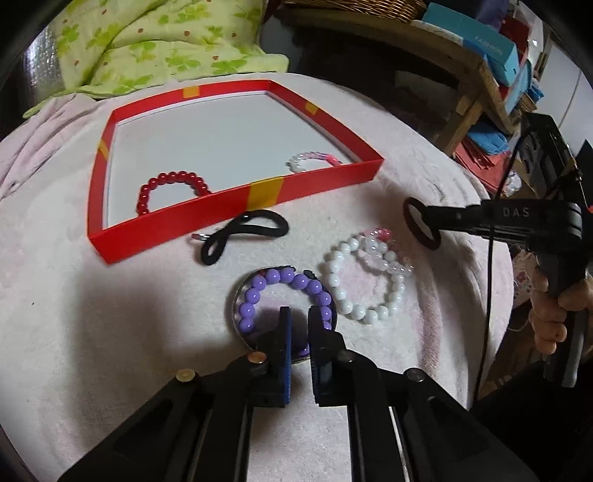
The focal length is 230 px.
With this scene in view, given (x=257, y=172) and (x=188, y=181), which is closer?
(x=188, y=181)

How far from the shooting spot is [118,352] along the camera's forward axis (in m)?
0.097

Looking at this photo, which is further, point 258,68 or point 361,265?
point 258,68

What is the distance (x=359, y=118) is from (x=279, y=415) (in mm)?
439

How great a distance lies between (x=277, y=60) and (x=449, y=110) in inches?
22.29

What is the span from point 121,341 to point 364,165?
0.242 meters

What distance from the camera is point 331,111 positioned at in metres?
0.342

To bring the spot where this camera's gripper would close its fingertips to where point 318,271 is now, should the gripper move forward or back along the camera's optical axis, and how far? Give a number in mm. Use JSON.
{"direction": "forward", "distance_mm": 23}

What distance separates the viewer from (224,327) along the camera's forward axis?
0.122 m

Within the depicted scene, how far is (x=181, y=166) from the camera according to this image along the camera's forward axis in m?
0.178

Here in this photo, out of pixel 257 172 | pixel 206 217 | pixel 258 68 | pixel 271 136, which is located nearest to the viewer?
pixel 206 217

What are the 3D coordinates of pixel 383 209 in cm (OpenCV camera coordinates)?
(8.6, -4.4, 20.9)

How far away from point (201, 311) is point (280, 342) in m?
0.060

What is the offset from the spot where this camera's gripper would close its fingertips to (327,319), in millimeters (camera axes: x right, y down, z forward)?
(18, 3, -3)

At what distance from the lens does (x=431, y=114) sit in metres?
0.561

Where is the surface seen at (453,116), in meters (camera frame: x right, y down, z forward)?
(0.434, -0.381, 0.430)

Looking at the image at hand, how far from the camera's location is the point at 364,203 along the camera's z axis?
0.207m

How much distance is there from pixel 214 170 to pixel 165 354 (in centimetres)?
15.2

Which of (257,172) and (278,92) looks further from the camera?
(278,92)

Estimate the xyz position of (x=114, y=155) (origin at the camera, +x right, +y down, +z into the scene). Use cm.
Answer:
(-20.6, -11.3, 17.8)

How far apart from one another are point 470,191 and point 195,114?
0.464 meters

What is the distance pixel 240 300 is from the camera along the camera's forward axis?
0.427 ft

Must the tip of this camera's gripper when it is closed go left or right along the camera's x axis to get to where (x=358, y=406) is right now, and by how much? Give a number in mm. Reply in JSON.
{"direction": "right", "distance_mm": 19}

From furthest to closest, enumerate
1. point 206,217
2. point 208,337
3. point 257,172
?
point 257,172, point 206,217, point 208,337

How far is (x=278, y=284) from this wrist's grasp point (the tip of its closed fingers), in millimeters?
23

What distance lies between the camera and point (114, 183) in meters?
0.156

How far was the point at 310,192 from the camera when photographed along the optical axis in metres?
0.189
